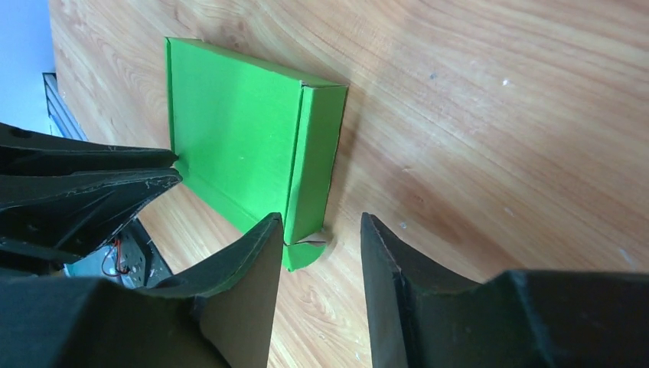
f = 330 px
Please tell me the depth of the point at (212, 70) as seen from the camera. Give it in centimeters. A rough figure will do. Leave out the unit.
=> 18
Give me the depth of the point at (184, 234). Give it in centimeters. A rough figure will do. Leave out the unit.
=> 31
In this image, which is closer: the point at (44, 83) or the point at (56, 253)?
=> point at (56, 253)
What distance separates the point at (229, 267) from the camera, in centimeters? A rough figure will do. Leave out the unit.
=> 8
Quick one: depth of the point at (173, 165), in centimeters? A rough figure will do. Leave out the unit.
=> 24
